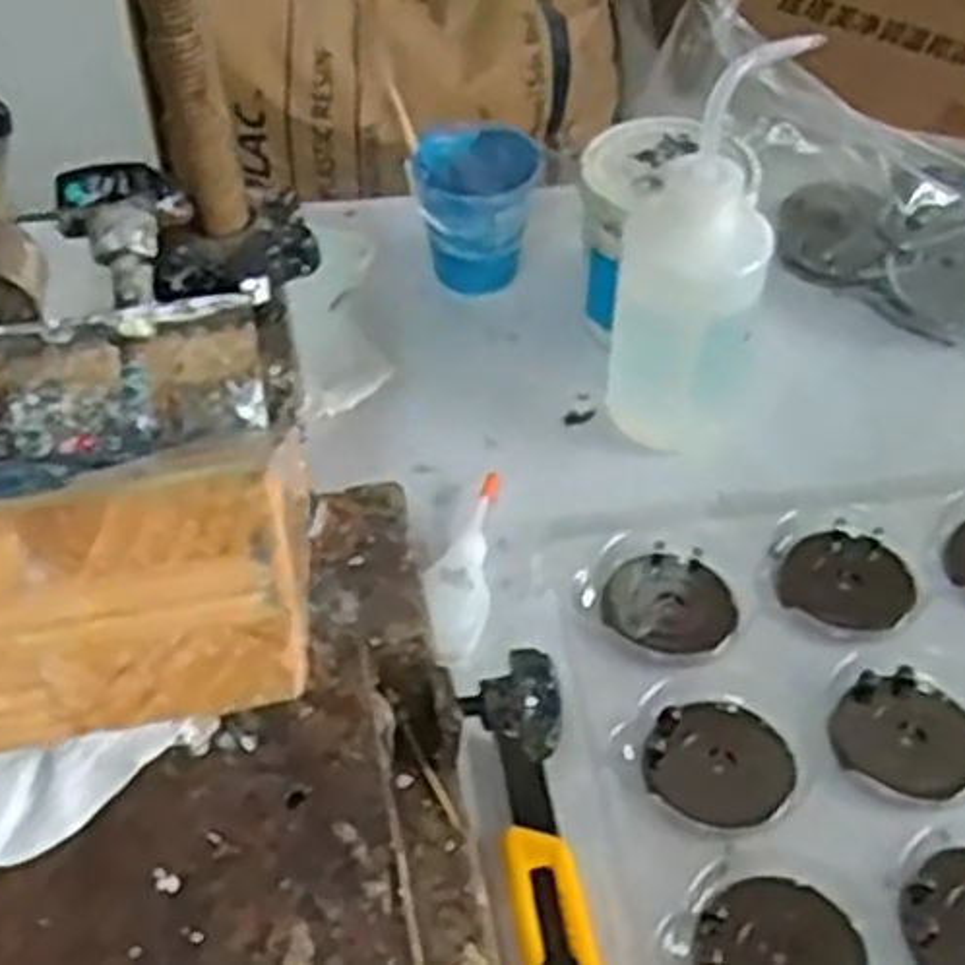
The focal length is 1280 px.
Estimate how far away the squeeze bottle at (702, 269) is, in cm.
54.9
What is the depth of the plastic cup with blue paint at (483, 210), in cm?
65.7
